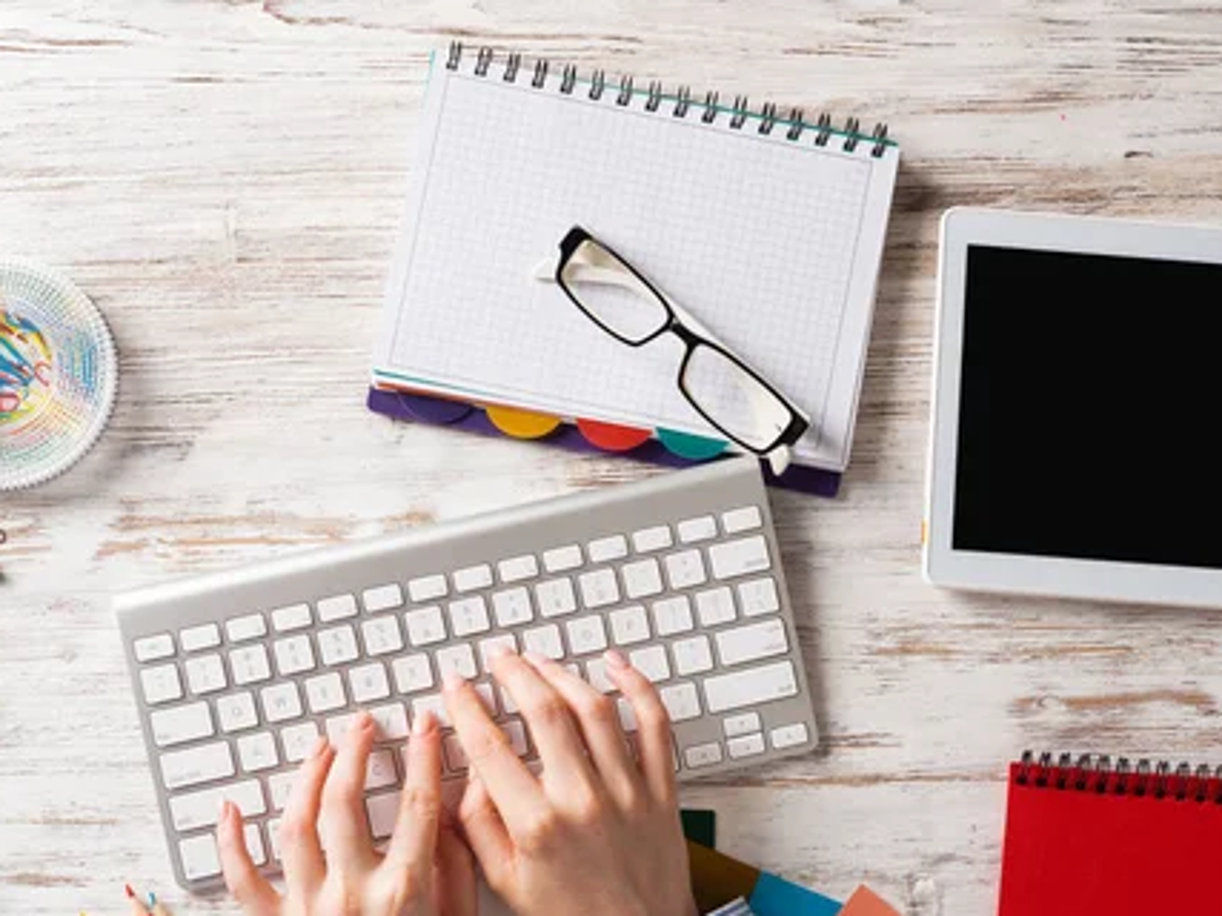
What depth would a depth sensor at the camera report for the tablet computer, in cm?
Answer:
Around 114.4 centimeters
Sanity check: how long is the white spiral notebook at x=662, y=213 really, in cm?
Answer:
Around 20.6 centimeters
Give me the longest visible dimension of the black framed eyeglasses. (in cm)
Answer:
Around 13.3 centimeters
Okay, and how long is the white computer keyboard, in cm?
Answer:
Around 27.9 centimeters
